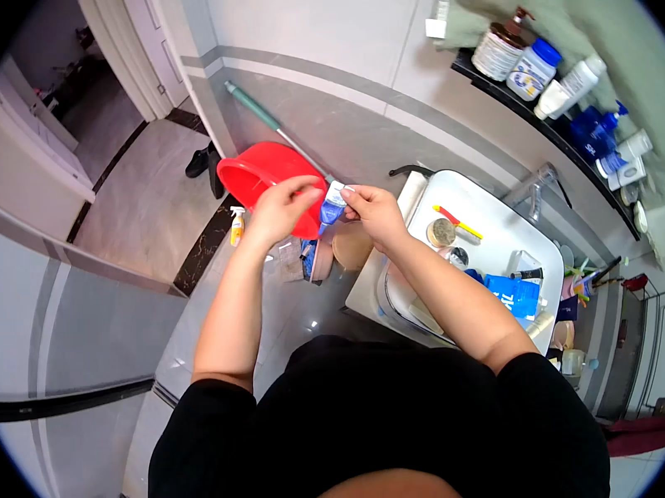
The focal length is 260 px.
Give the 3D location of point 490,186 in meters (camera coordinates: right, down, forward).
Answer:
(0.442, -0.176, 0.606)

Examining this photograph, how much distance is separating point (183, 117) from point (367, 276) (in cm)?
213.8

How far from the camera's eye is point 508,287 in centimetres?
54.3

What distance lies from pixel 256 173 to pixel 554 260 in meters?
1.06

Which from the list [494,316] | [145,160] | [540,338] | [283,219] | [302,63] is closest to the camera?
[494,316]

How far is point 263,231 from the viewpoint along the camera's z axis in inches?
12.54

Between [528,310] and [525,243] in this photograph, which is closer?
[528,310]

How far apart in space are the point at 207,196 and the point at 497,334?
5.317 ft

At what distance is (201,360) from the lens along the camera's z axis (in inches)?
11.64

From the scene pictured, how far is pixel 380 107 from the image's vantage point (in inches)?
23.63

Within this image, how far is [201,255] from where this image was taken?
4.538 ft

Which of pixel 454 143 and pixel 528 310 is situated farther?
pixel 454 143

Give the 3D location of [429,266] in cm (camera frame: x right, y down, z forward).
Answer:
(12.8, 2.4, 32.5)

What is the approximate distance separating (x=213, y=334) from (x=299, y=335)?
1.10 m

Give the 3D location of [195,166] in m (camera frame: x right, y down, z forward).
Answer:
(-0.893, -0.536, 1.442)

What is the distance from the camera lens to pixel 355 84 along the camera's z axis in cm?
56.8

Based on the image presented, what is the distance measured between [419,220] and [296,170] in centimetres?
68.7

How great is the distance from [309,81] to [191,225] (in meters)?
1.22

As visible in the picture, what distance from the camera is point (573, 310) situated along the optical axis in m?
0.45

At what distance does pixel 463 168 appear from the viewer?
0.65 metres

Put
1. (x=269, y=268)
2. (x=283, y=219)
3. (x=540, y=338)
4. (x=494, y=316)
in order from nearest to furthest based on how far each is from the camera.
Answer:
(x=494, y=316), (x=283, y=219), (x=540, y=338), (x=269, y=268)

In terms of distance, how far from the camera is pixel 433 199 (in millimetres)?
611
